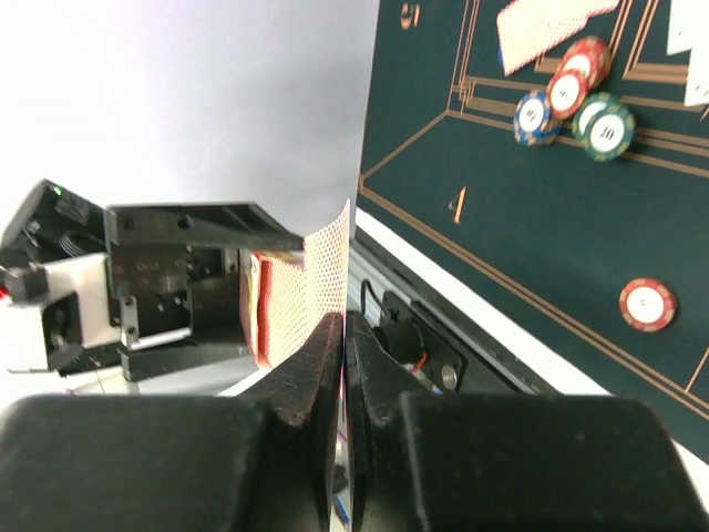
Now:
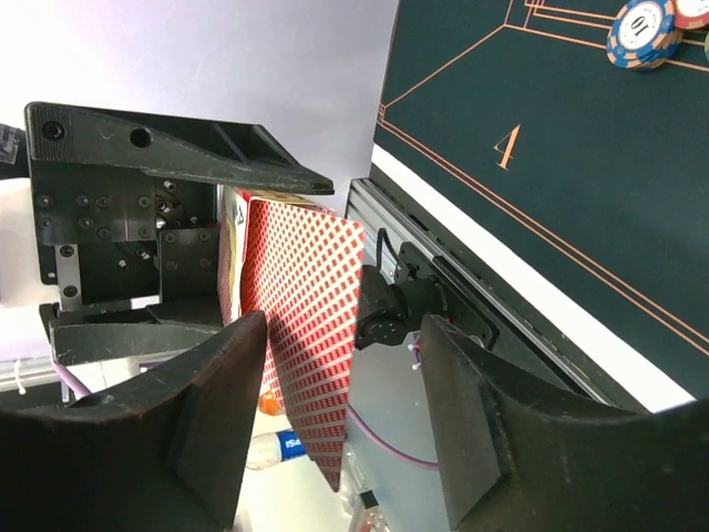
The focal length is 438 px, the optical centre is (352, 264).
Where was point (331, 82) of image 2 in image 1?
[317, 159]
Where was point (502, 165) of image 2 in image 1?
[456, 220]
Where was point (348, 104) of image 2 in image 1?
[332, 176]
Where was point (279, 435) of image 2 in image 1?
hidden
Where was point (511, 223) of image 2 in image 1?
[468, 267]
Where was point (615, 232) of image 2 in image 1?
[541, 267]
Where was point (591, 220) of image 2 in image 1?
[523, 259]
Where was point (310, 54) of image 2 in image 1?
[297, 138]
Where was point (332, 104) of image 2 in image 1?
[319, 177]
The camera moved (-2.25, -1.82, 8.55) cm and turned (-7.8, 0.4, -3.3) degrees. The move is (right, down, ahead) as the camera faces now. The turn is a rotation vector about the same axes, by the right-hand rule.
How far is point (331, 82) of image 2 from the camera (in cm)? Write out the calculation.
Match in image 1: (317, 159)
Lens distortion: small
Without the rotation = (317, 159) rotated by (7.8, -0.4, 3.3) degrees = (320, 91)
Parallax in x = 320 - 331 = -11 px
Pixels from centre = 320 - 352 = -32 px
Depth = (focal length × move right - pixels from centre × move ahead) / parallax = (438 × (-2.25) - (-32) × 8.55) / (-11) = (-985.5 - (-273.6)) / (-11) = -711.9 / (-11) = 64.7 cm
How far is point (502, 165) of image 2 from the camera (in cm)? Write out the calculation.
Match in image 1: (456, 220)
Lens distortion: small
Without the rotation = (456, 220) rotated by (7.8, -0.4, 3.3) degrees = (459, 165)
Parallax in x = 459 - 502 = -43 px
Pixels from centre = 459 - 352 = 107 px
Depth = (focal length × move right - pixels from centre × move ahead) / parallax = (438 × (-2.25) - 107 × 8.55) / (-43) = (-985.5 - 914.85) / (-43) = -1900.35 / (-43) = 44.2 cm
